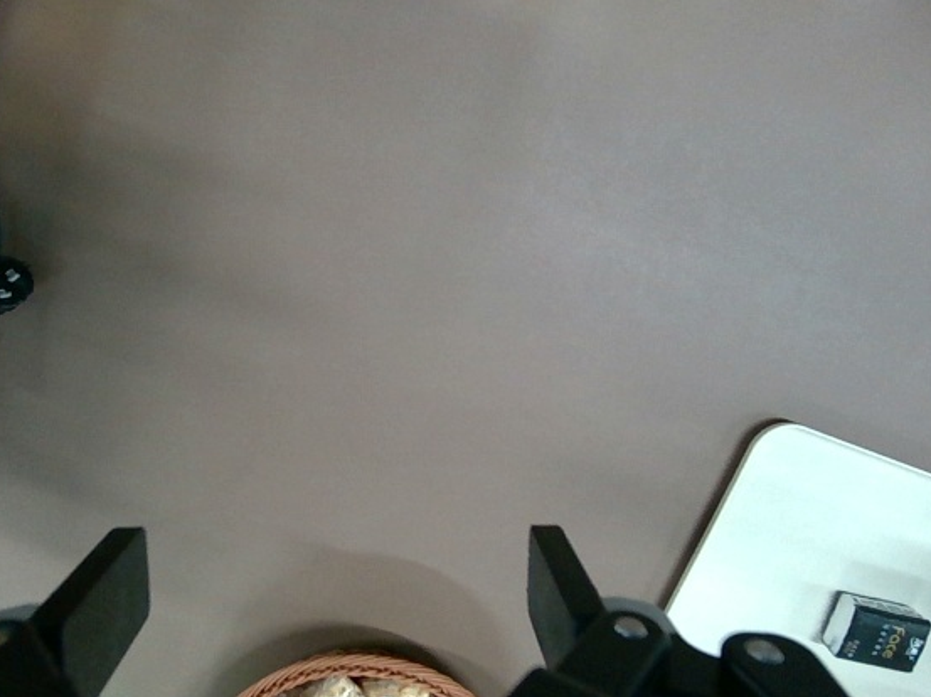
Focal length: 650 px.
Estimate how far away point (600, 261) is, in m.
0.502
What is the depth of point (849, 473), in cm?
53.0
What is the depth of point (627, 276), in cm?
50.4
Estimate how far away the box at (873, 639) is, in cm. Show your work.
Actual size ≈ 5.3 cm
Endpoints: (868, 664), (883, 600)
Apparent size = sqrt((883 - 868)^2 + (664 - 600)^2) = 66 px
Depth = focal length * actual size / apparent size = 650 * 5.3 / 66 = 52.2 cm
